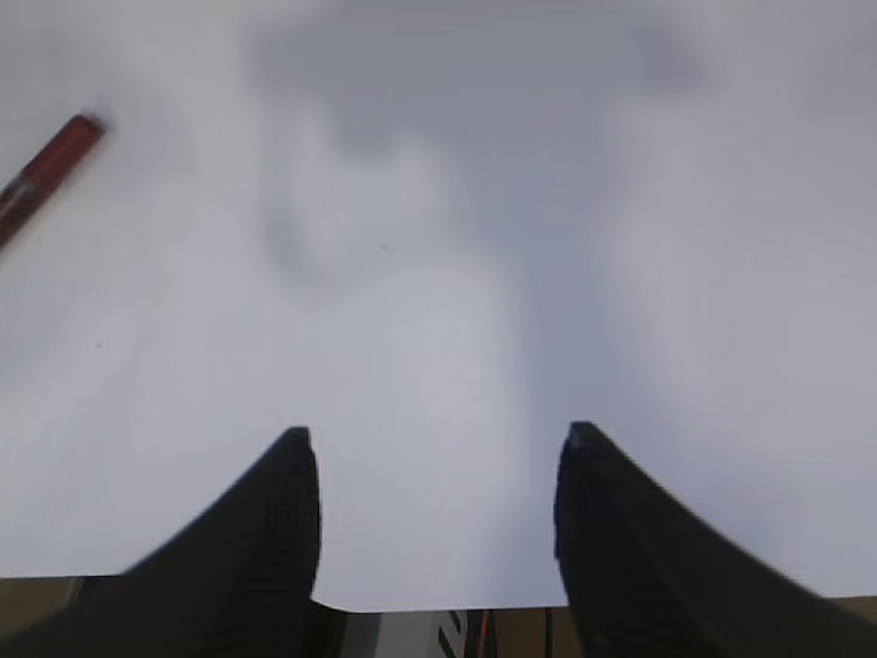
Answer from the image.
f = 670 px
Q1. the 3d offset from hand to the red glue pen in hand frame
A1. 15.4 centimetres left, 0.8 centimetres up and 17.4 centimetres forward from the fingertips.

